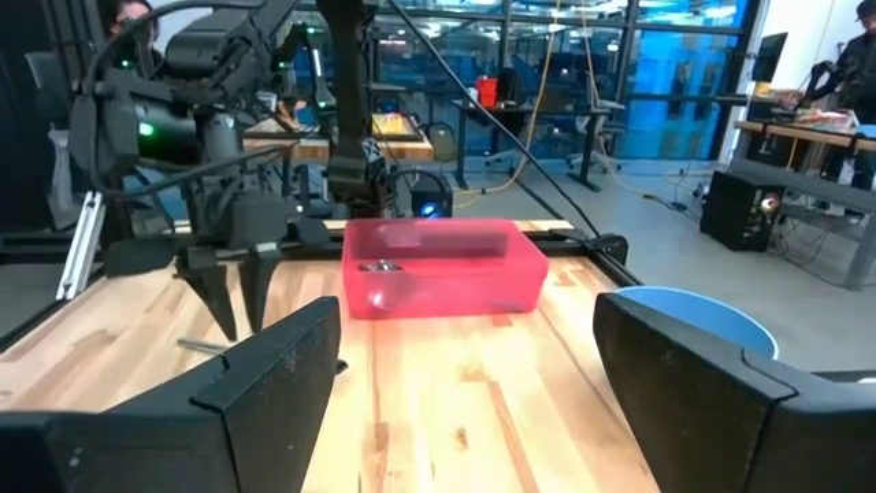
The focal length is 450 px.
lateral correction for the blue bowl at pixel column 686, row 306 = right
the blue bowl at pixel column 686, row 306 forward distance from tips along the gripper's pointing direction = 13 inches
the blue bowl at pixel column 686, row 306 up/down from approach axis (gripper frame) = 7 inches down
